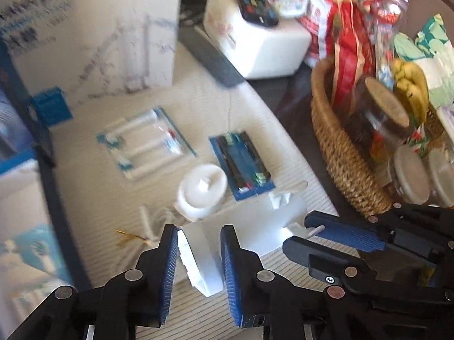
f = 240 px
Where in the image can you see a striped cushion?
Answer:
Not in frame
Find a white box. Give the pixel, then the depth in centimetres.
Answer:
(260, 38), 27.2cm
